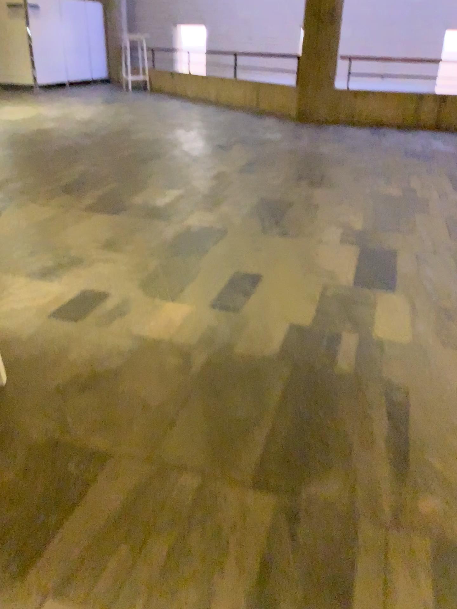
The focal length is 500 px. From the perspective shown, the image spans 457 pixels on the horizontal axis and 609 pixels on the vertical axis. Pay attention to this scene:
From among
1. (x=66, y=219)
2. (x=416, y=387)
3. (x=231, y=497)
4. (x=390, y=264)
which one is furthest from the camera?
(x=66, y=219)

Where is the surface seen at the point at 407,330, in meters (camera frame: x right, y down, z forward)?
(0.75, 0.14, 2.11)

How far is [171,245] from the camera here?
2854 millimetres

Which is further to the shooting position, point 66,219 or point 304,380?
point 66,219

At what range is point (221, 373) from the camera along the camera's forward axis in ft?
5.80

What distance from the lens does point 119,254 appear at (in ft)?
8.94

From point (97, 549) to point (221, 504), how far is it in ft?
1.02

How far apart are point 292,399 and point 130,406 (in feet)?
1.71

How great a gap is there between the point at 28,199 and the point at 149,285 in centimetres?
174

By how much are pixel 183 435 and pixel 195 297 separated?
0.90 metres

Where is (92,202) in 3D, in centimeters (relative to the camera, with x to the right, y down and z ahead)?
(-97, -69, 362)

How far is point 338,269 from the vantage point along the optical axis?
264cm

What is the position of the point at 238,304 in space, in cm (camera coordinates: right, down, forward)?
(5, 3, 223)

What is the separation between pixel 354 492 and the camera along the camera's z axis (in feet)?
4.32

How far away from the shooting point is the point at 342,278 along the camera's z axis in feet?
8.33

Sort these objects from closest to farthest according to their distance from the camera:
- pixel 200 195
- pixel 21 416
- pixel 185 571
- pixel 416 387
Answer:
pixel 185 571 < pixel 21 416 < pixel 416 387 < pixel 200 195

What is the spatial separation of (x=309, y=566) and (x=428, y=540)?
301mm

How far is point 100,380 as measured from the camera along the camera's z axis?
170cm

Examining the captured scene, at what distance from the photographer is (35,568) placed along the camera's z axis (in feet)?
3.63

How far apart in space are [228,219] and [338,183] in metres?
1.34

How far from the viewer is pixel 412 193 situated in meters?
4.03

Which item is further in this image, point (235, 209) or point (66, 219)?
point (235, 209)

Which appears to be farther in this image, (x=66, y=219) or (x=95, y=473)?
(x=66, y=219)
